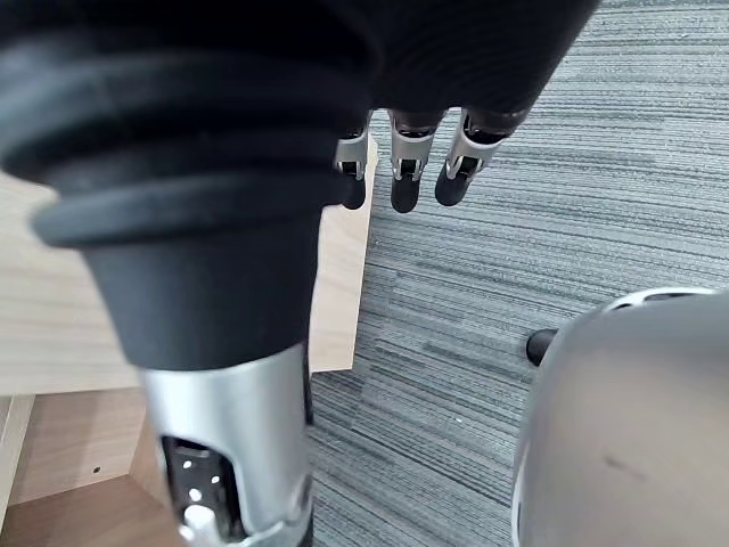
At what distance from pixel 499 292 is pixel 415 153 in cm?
49.4

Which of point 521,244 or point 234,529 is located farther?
point 521,244

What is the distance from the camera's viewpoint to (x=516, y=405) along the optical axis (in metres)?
0.54

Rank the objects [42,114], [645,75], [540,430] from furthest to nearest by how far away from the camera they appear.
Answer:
[645,75]
[540,430]
[42,114]

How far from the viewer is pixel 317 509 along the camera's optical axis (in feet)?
2.17

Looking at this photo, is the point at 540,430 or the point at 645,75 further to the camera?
the point at 645,75

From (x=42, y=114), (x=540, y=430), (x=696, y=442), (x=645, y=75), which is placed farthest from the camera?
(x=645, y=75)

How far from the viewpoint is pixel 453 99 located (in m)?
0.08

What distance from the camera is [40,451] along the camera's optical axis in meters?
0.61

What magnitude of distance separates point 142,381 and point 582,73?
0.76 metres

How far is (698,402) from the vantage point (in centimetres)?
13.9

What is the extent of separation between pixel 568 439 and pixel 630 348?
5.5 centimetres

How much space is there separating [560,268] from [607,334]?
41.5 cm

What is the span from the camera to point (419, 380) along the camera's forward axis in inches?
24.28

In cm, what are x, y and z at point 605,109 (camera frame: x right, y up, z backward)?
(40.9, 28.7, -55.0)

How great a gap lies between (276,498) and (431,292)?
590mm

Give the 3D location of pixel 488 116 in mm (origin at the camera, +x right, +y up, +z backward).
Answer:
(41, 51, -103)

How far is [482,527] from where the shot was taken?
1.758ft

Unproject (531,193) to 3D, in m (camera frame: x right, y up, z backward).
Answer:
(0.305, 0.161, -0.584)

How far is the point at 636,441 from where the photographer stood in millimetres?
145

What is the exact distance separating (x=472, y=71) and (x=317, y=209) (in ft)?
0.14

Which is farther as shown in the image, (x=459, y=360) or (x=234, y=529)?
(x=459, y=360)

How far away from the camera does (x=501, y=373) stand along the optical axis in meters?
0.56
